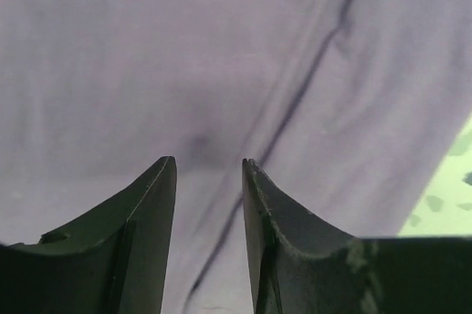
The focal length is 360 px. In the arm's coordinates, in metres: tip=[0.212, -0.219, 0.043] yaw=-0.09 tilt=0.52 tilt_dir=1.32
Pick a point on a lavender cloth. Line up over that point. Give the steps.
Lavender cloth: pixel (318, 31)
Where the gripper would land: (204, 132)
Offset right in the picture ≈ 0.055 m
Offset up in the picture ≈ 0.051 m
Picture right, in the arm's axes = (cos(yaw), sin(yaw)) = (cos(-0.09), sin(-0.09)) = (0.996, -0.090)
Picture up, in the arm's axes = (-sin(yaw), cos(yaw)) = (0.090, 0.996)
Move = offset right × picture right + offset up × picture up = 0.055 × (0.996, -0.090) + 0.051 × (0.090, 0.996) = (0.059, 0.046) m
Goal = tip + move = (0.212, -0.219) + (0.059, 0.046) = (0.271, -0.173) m
Distance to move = √(0.059² + 0.046²) = 0.075 m
Already lined up (within 0.02 m)? 0.075 ≥ 0.02, so no
